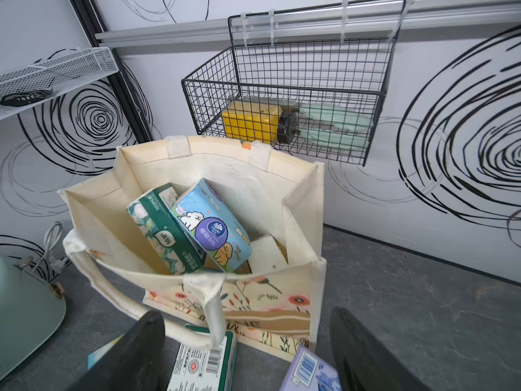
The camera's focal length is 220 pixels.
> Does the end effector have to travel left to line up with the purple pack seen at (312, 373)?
nope
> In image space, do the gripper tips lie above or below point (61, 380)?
above
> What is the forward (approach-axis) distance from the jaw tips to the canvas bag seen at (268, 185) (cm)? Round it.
~23 cm
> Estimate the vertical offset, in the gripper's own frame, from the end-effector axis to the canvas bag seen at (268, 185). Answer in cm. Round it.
4 cm down
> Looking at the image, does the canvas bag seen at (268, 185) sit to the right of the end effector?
yep
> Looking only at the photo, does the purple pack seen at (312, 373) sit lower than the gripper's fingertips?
yep
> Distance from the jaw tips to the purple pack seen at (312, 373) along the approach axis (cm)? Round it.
~11 cm
